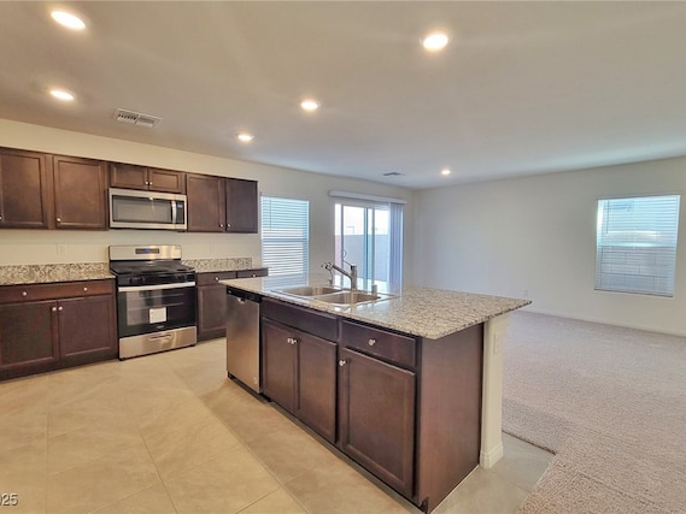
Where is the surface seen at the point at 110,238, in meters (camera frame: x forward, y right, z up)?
(3.85, -2.67, 0.21)

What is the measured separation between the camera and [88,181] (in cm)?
353

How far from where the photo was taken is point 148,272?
12.2ft

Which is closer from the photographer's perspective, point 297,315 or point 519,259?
point 297,315

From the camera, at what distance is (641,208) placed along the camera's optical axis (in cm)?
502

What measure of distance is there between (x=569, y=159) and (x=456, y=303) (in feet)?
12.9

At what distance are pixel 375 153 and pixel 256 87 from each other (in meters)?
2.19

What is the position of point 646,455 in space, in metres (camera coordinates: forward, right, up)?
(2.14, 1.86, -1.22)

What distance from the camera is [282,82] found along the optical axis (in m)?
2.41

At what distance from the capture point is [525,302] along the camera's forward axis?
2143 millimetres

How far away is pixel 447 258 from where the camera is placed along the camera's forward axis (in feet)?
24.0

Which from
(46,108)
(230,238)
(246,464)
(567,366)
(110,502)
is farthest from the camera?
(230,238)

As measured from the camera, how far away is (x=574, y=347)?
4162 mm

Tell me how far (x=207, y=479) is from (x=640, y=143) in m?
5.26

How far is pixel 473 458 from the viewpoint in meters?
1.99

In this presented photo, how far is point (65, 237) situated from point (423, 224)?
6328 mm

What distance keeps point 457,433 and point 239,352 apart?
1.90 meters

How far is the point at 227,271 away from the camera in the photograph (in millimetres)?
4398

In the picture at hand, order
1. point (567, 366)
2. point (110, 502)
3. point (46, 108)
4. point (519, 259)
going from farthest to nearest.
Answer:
point (519, 259)
point (567, 366)
point (46, 108)
point (110, 502)

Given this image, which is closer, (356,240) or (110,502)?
(110,502)

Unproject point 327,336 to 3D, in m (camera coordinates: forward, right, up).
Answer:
(2.09, -0.10, -0.49)

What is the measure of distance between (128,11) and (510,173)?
571 cm

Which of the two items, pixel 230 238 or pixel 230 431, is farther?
pixel 230 238
